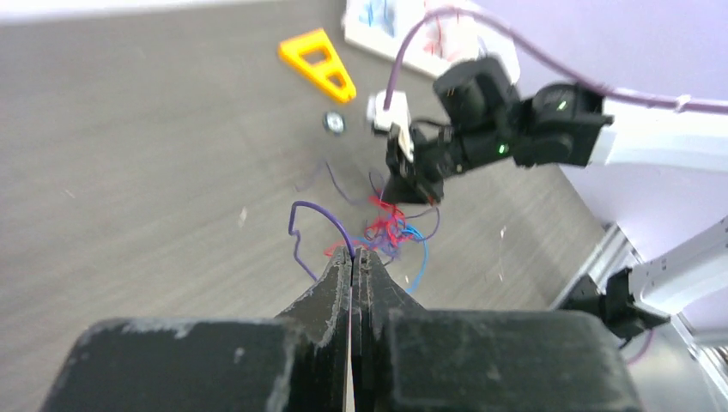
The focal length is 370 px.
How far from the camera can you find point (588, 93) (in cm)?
36.6

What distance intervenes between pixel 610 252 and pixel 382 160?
1.836 feet

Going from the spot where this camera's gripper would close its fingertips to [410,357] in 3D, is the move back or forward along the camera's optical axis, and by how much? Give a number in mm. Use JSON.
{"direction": "back", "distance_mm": 117}

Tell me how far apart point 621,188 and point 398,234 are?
0.574 metres

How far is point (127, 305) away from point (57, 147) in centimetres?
18.9

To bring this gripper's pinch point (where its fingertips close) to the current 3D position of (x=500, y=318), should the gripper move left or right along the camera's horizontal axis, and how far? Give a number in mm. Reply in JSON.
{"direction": "right", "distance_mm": 16}

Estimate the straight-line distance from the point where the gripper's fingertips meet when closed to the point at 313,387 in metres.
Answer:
0.105

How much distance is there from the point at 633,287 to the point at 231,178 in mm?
583

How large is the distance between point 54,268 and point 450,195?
53.3 cm

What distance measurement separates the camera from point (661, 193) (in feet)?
2.473

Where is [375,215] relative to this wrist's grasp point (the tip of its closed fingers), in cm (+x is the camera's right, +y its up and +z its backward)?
(2.0, 0.5, -40.0)

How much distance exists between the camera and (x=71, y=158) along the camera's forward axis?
39.7 cm

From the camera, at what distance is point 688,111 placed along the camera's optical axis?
332mm

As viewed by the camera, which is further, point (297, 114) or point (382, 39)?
point (382, 39)

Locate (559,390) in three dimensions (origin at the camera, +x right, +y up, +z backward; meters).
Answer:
(0.016, -0.015, -0.030)

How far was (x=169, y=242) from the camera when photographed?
410 mm

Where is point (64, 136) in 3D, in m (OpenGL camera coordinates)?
(-0.328, 0.077, -0.402)

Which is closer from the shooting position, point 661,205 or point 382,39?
point 382,39

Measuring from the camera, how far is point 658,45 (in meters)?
0.661

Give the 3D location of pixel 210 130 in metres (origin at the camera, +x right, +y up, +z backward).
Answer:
(-0.200, 0.099, -0.482)

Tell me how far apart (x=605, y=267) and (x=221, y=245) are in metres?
0.744

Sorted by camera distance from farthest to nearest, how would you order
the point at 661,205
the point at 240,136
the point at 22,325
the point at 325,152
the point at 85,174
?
the point at 661,205
the point at 325,152
the point at 240,136
the point at 85,174
the point at 22,325

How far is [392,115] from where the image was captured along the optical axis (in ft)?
1.339

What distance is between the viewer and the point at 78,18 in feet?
1.511

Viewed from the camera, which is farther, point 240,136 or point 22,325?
point 240,136

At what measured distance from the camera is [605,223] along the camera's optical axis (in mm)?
843

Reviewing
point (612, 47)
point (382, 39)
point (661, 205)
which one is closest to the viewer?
point (382, 39)
